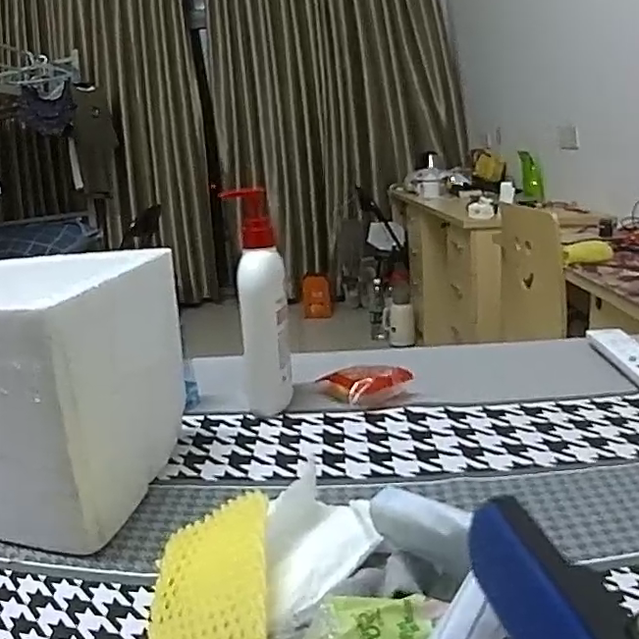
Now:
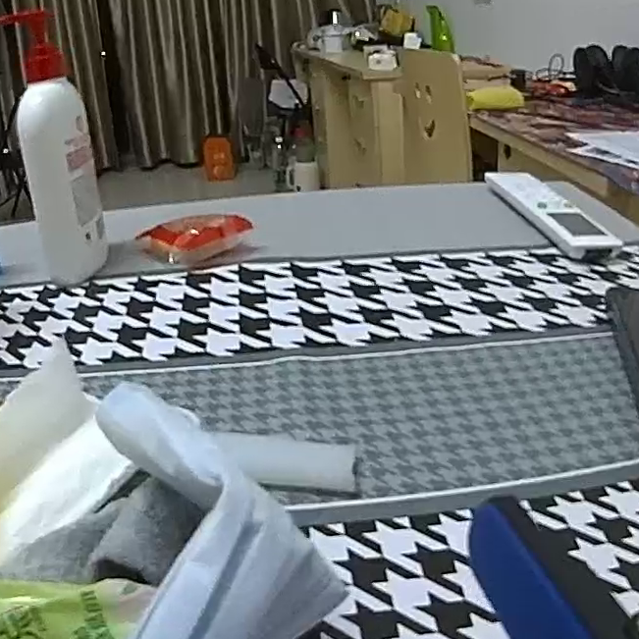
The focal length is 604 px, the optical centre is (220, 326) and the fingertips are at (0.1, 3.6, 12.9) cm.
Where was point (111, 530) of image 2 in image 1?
[388, 577]
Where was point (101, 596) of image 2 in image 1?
[413, 603]
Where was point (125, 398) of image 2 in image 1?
[397, 494]
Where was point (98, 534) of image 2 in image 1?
[377, 580]
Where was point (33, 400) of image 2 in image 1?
[290, 502]
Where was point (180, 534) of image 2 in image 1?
[426, 580]
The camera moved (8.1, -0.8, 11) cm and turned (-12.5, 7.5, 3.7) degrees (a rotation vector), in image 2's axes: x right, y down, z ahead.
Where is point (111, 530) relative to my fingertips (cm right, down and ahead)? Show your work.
In image 1: (388, 577)
Lens distortion: too large to triangulate
Depth by eye ≈ 17.2 cm
Right of the camera ≈ -3.3 cm
Down from the camera ≈ 6.1 cm
From the fingertips = (right, down, depth) - fingertips = (-3.3, 6.1, 17.2) - (0.1, 3.6, 12.9) = (-3.4, 2.5, 4.3) cm
Between the fingers? no
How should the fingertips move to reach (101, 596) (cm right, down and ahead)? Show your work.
In image 1: (413, 603)
Lens distortion: too large to triangulate
Depth by eye ≈ 13.3 cm
Right of the camera ≈ -2.9 cm
Down from the camera ≈ 6.5 cm
From the fingertips = (right, down, depth) - fingertips = (-2.9, 6.5, 13.3) - (0.1, 3.6, 12.9) = (-3.0, 2.9, 0.4) cm
Between the fingers? no
